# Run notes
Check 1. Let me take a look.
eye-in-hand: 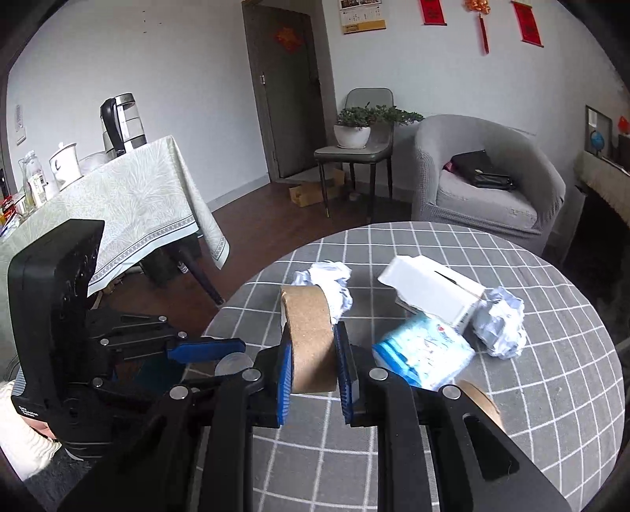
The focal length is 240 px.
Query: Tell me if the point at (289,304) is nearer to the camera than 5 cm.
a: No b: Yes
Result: a
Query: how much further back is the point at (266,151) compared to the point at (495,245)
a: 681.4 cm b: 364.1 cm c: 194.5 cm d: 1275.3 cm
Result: c
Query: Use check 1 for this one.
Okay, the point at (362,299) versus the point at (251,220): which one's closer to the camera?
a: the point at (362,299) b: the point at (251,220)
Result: a
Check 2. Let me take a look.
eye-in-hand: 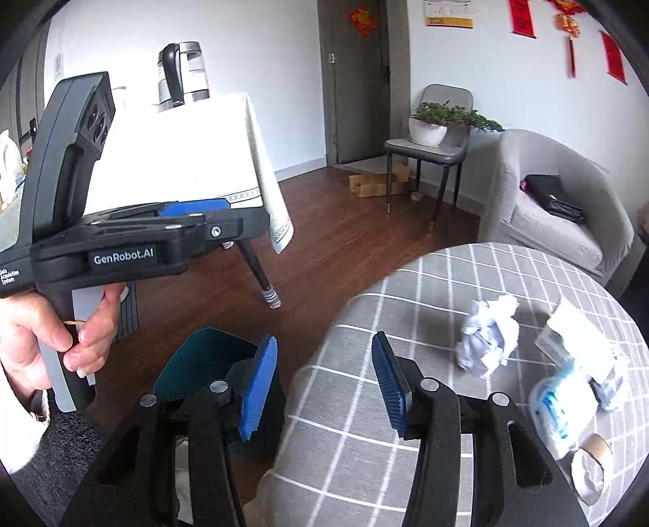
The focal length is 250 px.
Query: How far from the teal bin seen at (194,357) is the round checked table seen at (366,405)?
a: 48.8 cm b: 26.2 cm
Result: a
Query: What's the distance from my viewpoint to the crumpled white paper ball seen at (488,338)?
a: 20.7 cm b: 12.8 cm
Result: b
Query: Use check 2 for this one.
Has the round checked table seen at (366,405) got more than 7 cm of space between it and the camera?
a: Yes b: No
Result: a
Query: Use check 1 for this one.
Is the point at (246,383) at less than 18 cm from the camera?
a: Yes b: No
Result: a
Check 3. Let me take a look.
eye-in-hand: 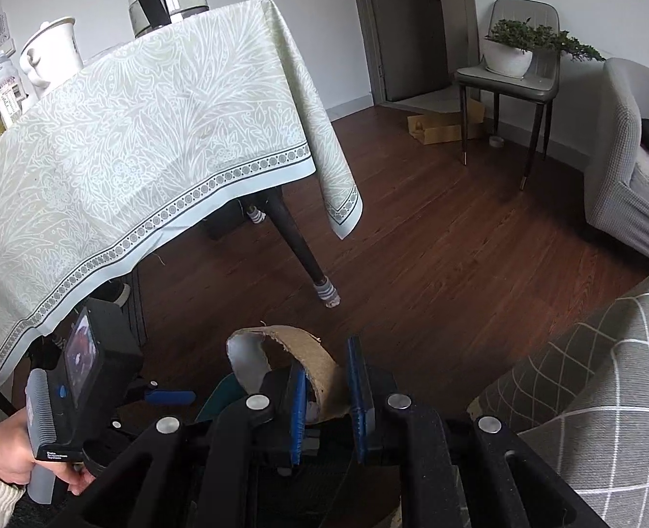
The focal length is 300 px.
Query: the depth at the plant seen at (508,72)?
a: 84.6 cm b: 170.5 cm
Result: a
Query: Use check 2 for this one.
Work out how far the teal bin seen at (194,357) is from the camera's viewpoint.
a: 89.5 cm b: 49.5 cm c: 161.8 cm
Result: b
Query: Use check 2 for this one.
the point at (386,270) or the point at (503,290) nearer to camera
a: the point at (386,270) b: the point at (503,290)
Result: b
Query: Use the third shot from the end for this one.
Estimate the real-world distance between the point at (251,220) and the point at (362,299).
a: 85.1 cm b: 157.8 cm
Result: b
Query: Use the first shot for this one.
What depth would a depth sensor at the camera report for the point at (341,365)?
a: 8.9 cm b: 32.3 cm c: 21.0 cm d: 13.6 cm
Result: a
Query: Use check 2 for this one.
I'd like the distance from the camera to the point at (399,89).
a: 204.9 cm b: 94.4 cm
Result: a
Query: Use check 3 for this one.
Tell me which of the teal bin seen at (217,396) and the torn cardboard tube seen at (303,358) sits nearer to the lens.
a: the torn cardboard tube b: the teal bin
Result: a
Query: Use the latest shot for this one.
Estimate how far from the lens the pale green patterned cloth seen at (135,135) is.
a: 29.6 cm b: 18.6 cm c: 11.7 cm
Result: a
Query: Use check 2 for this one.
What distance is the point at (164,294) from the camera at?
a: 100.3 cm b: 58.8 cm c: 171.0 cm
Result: a
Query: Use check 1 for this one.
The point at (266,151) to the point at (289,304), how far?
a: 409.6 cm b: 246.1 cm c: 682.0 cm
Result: b
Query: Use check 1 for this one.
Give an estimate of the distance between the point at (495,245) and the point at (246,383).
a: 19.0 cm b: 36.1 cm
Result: b
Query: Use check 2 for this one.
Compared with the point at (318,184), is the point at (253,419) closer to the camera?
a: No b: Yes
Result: b
